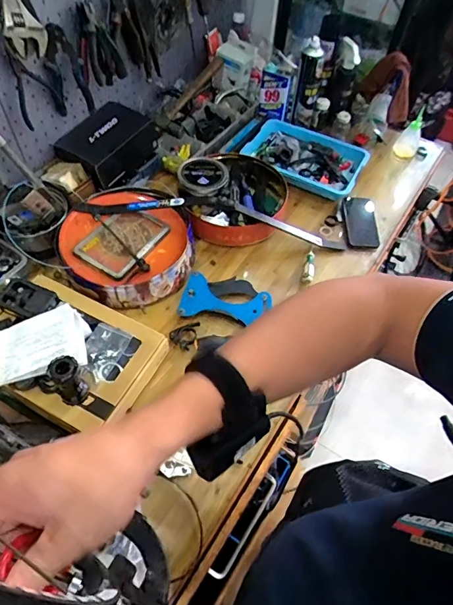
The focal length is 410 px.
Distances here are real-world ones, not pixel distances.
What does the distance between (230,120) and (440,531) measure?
123.4 cm

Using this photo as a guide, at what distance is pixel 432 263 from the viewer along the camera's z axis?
2167 millimetres

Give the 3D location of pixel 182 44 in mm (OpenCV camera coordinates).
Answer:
(-123, -716, 1141)

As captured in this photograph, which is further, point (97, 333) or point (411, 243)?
point (411, 243)

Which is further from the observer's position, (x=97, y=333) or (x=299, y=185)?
(x=299, y=185)

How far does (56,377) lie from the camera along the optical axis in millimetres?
651

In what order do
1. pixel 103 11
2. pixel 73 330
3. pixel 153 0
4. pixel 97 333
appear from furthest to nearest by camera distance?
pixel 153 0
pixel 103 11
pixel 97 333
pixel 73 330

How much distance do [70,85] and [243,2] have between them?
0.639m

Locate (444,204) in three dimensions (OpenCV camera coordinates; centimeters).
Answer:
(115.6, -51.9, 218.2)

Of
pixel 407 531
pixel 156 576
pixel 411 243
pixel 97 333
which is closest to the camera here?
pixel 407 531

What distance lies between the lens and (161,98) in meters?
1.175

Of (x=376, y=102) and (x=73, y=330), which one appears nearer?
(x=73, y=330)

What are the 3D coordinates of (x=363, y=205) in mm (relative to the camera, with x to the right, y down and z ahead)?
(386, -273, 1155)

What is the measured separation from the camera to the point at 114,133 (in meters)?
1.027

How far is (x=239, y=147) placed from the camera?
1227 millimetres

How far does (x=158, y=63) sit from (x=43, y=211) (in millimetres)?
534

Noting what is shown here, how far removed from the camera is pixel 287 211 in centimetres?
114.7

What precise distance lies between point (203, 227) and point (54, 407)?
0.514m

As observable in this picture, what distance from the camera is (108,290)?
834mm

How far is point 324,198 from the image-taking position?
1.150m

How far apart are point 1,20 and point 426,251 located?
207.4 cm

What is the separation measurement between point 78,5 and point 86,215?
41.9 centimetres

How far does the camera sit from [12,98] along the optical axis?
2.743 feet
